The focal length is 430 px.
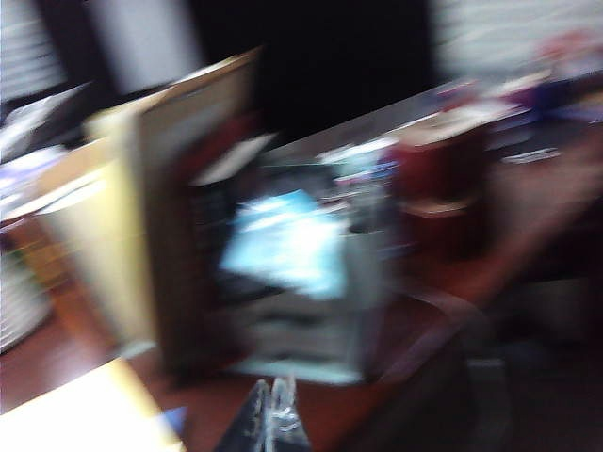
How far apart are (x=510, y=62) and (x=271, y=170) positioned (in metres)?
1.080

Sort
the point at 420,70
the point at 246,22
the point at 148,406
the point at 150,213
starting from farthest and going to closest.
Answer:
1. the point at 420,70
2. the point at 246,22
3. the point at 148,406
4. the point at 150,213

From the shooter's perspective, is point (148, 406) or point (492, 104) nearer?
point (148, 406)

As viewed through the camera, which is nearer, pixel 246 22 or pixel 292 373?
pixel 292 373

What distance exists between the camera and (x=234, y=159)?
1.506ft

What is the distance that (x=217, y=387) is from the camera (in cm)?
49.7

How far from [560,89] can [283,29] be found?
71.6cm

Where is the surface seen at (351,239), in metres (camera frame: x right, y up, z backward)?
(0.040, -0.013, -0.380)

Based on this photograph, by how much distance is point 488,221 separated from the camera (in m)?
0.637

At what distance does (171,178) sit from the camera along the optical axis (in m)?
0.408

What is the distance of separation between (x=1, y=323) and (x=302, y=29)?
0.669 metres

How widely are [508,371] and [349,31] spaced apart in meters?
1.038

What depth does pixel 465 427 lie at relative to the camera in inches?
44.60

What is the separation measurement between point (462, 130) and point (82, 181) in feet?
1.628

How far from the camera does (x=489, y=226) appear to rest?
2.108 feet

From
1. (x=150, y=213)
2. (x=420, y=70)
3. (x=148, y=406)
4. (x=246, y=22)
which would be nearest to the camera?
(x=150, y=213)

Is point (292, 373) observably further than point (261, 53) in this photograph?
No

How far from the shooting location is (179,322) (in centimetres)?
50.6

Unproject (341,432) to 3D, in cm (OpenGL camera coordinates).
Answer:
(3.4, -20.5, -42.3)

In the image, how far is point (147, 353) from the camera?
566 millimetres

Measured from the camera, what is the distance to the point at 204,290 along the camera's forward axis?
0.493 metres

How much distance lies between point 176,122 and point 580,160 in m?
0.809

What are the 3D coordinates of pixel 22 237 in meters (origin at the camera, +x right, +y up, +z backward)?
(-0.442, -0.020, -0.668)
